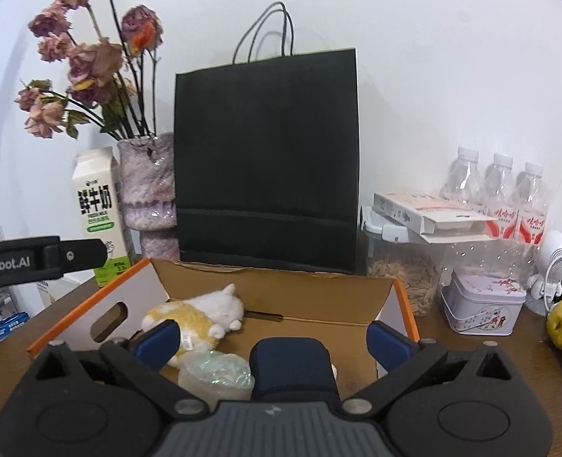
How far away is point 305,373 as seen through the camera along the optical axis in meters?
0.212

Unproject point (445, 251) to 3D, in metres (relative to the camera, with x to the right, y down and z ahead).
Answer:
(0.205, 0.025, 0.314)

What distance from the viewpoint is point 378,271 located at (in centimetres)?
34.2

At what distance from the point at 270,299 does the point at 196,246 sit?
0.142 meters

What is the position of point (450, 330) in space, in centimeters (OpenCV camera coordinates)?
(22.1, 12.7, 30.6)

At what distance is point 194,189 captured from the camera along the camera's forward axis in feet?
1.267

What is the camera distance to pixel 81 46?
249mm

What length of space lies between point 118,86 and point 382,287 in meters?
0.451

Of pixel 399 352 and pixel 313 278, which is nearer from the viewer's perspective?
pixel 399 352

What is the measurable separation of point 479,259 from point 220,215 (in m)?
0.381

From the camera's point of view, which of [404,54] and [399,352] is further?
[404,54]

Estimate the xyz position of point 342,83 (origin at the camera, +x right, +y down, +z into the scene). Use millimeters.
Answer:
(67, -159, 279)

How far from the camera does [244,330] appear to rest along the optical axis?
0.333 metres

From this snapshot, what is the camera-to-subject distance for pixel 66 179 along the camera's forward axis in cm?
63.2

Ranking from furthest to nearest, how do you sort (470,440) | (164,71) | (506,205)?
(164,71) → (506,205) → (470,440)

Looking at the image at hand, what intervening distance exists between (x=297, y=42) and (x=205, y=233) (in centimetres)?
33.0

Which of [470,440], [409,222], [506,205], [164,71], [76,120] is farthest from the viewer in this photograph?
[164,71]

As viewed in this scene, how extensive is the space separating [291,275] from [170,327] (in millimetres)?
225

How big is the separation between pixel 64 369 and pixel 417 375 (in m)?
0.100

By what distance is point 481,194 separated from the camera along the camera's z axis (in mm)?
355

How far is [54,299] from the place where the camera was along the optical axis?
0.846m

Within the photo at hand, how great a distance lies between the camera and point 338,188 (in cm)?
32.0

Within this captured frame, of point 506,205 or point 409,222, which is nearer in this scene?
point 409,222
